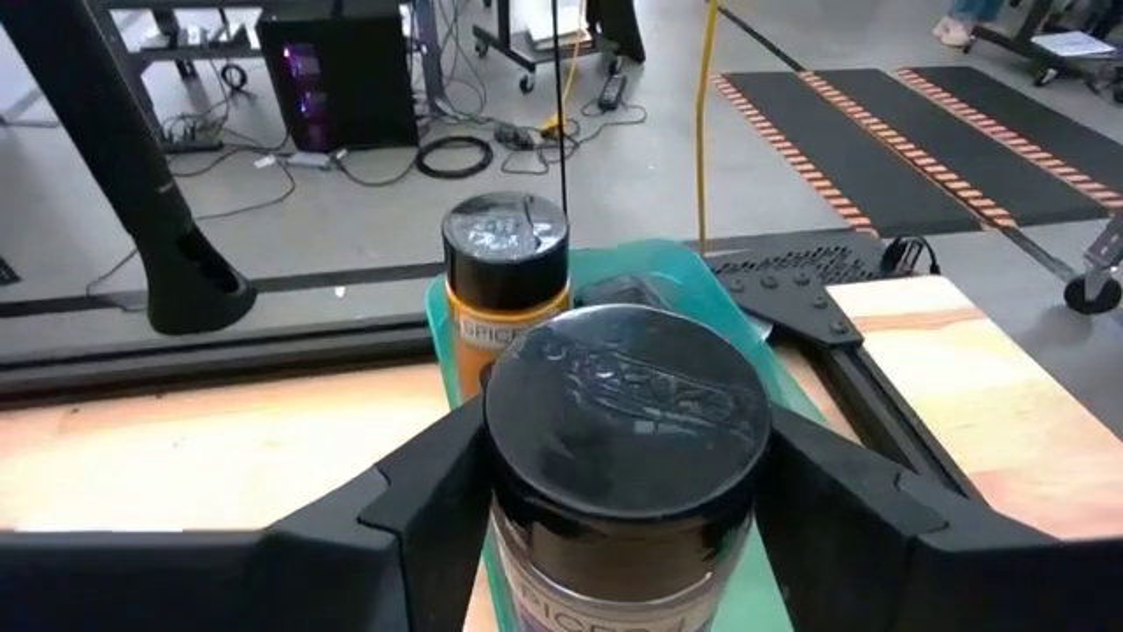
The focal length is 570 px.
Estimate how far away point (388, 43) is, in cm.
196.8
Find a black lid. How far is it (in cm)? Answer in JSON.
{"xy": [504, 229], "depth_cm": 19.3}
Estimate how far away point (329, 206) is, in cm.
190.9
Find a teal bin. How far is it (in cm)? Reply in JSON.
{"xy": [676, 271], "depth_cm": 26.3}
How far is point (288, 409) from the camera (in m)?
0.27
